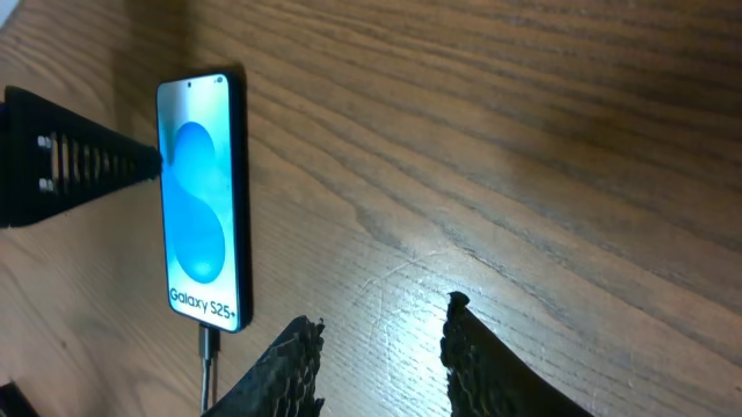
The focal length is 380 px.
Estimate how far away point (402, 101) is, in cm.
16.9
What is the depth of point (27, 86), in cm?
35.3
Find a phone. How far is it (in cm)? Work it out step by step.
Pixel: (202, 125)
Edge pixels: (199, 75), (209, 323)
Size in pixels = sqrt((209 - 199)^2 + (323 - 75)^2) = 248 px
True size ≈ 15.4 cm
Distance = focal length * true size / size in pixels = 380 * 15.4 / 248 = 23.6 cm
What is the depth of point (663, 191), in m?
0.126
